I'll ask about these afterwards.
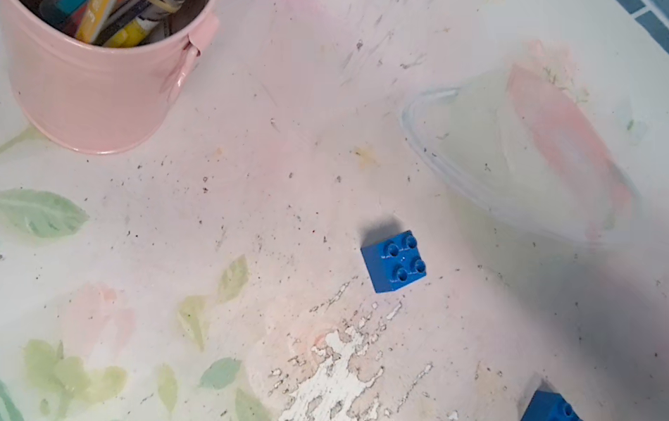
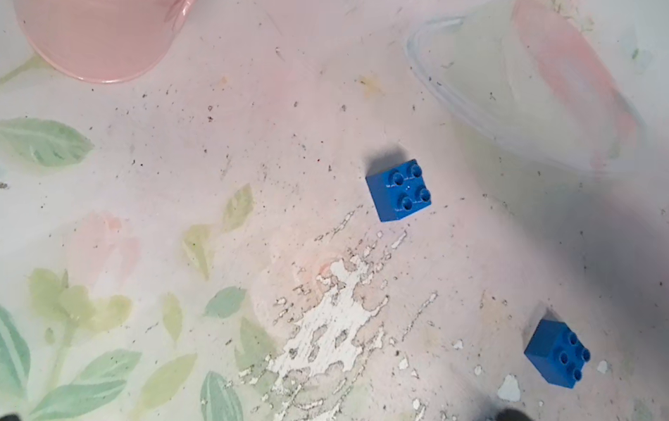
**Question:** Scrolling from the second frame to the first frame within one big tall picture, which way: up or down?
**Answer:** Up

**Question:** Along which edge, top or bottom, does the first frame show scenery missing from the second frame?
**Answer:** Top

